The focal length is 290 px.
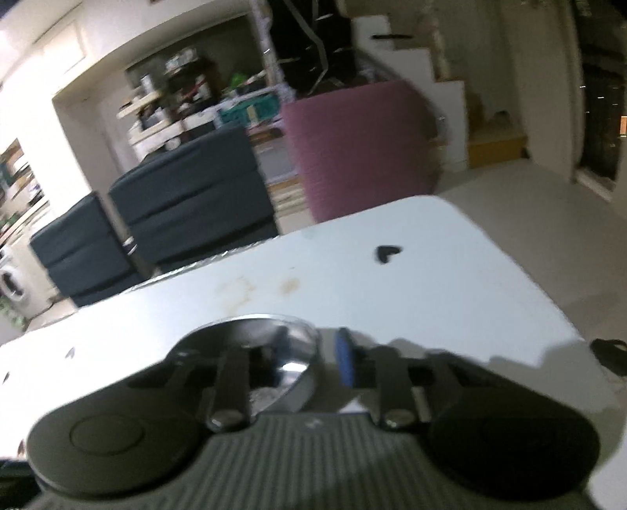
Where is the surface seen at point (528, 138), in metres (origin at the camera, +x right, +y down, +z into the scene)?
(1.793, -1.096, 1.766)

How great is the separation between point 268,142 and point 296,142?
31.2 cm

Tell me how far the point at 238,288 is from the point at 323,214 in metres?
1.41

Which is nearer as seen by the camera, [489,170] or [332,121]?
[332,121]

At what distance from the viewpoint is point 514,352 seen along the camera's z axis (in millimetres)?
159

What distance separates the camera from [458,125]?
65.83 inches

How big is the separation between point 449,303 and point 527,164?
8.138 feet

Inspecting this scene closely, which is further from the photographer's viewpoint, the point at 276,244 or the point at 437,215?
the point at 276,244

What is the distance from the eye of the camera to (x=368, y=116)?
137.1cm

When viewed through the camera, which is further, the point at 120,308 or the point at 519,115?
the point at 519,115

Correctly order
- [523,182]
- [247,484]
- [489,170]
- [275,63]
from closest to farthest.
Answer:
[247,484], [275,63], [523,182], [489,170]

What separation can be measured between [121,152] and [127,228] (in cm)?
177.7

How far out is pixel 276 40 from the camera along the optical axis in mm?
1176

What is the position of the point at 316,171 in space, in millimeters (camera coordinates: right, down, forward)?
(-1, -521, 1489)

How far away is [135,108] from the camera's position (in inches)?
53.84

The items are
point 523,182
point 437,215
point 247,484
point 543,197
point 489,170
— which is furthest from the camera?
point 489,170

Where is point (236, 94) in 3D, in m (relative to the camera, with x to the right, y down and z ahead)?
(-0.478, -1.038, 1.452)

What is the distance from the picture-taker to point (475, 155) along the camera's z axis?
1.85 m

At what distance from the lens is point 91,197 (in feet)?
1.84

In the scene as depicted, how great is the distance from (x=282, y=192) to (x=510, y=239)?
1.42 m

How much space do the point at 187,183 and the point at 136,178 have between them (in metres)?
0.13

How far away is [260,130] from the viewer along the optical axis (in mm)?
1531

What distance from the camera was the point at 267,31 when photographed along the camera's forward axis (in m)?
1.14
